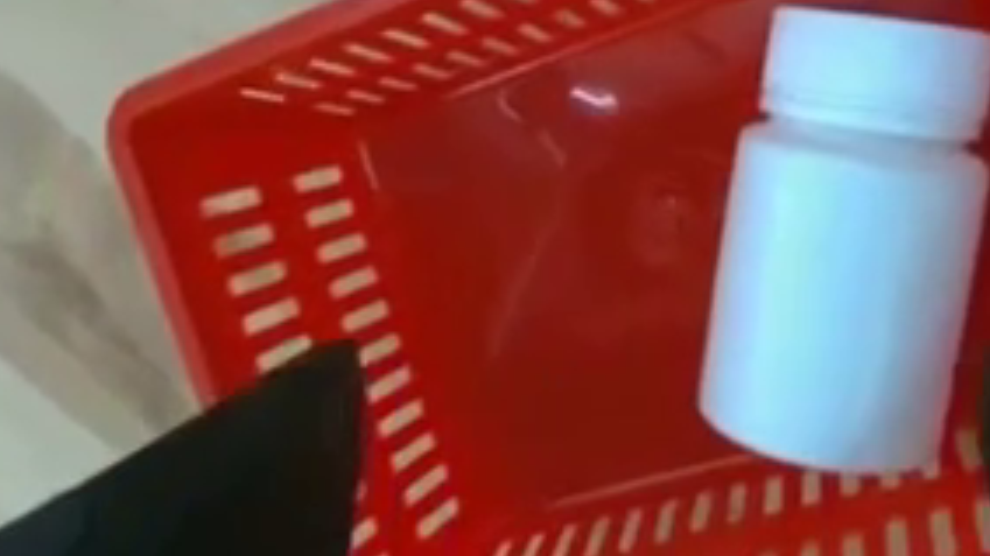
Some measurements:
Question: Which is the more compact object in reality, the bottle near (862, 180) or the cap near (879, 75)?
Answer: The cap.

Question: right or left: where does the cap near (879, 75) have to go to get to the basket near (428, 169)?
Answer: Left.

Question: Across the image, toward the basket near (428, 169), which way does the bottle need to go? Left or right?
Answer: Left.

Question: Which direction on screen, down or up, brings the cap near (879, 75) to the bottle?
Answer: Down.

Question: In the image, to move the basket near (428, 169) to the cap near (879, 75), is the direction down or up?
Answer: Up.

